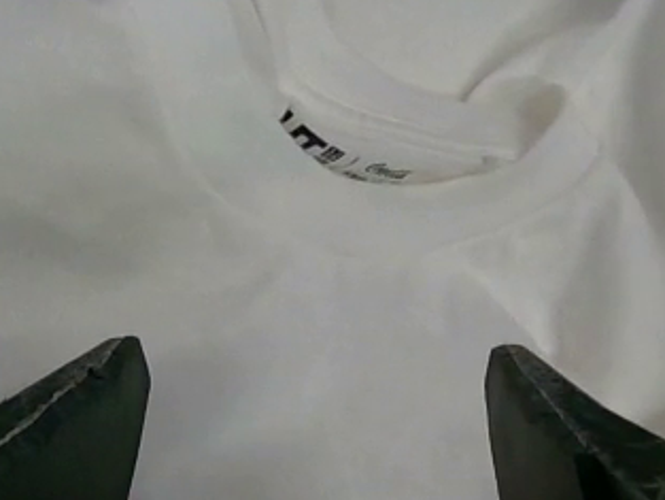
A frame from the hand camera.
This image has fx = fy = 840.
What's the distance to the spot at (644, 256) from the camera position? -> 28.0 centimeters
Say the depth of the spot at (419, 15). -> 26.5 centimeters
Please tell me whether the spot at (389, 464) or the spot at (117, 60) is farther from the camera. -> The spot at (389, 464)
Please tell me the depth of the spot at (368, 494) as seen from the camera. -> 21.2 centimeters
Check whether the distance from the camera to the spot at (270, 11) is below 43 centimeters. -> Yes
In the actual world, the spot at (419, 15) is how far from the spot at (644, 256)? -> 11.0 centimeters
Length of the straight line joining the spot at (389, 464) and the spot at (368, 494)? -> 1.1 centimeters
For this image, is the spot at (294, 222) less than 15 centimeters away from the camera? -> No
